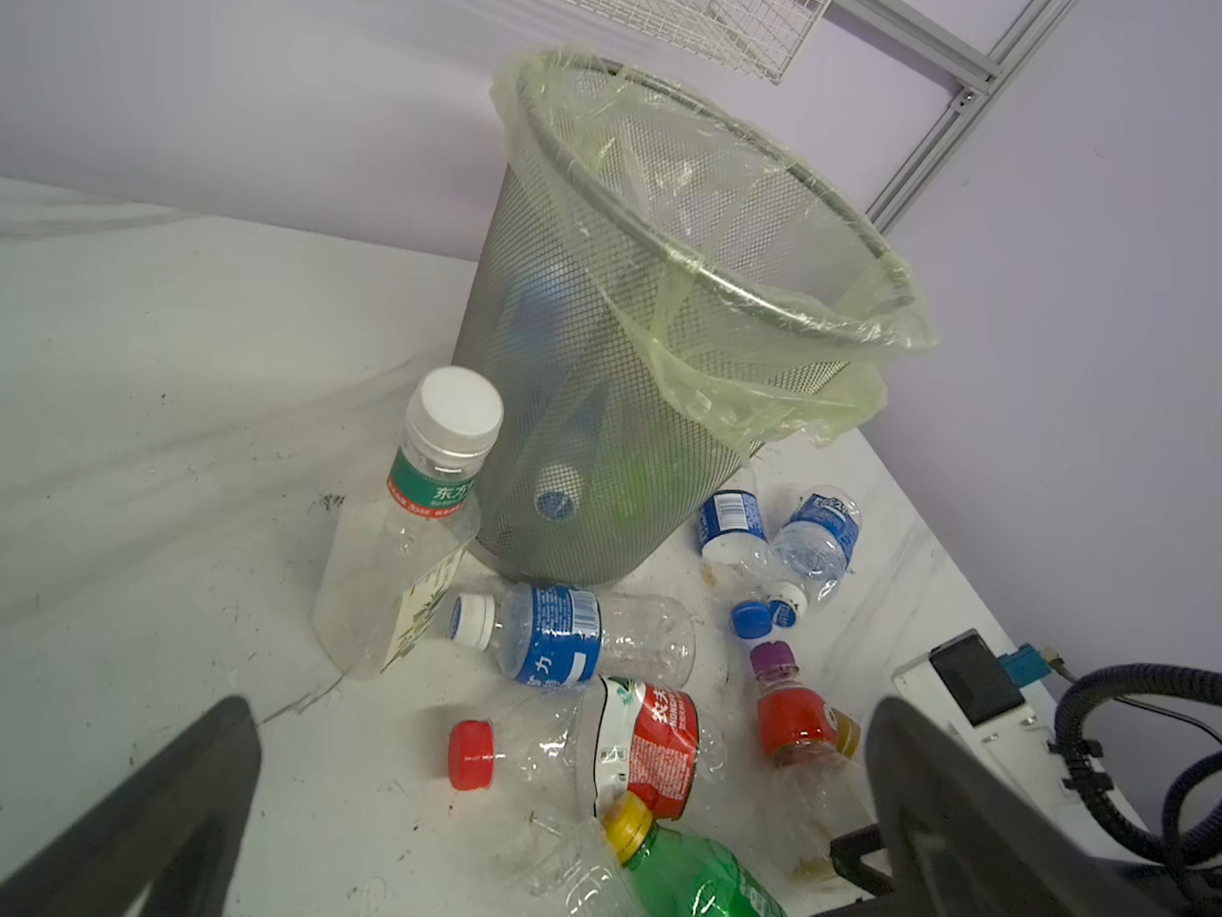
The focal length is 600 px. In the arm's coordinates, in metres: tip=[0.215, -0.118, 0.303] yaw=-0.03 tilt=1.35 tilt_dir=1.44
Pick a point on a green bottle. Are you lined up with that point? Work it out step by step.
Green bottle: at (699, 893)
Going straight down, the gripper lands: below the image
Error right in the image ≈ 0.180 m
Error up in the image ≈ 0.040 m
Image right, in the arm's axes = (cos(yaw), sin(yaw)) = (cos(-0.03), sin(-0.03)) = (1.000, -0.030)
Image up, in the arm's axes = (-sin(yaw), cos(yaw)) = (0.030, 1.000)
Move = error right × image right + error up × image up = 0.180 × (1.000, -0.030) + 0.040 × (0.030, 1.000) = (0.181, 0.035) m
Target = tip + move = (0.215, -0.118) + (0.181, 0.035) = (0.396, -0.083) m
Length of the move = √(0.181² + 0.035²) = 0.184 m
Lined up (within 0.02 m)? 0.184 ≥ 0.02, so no
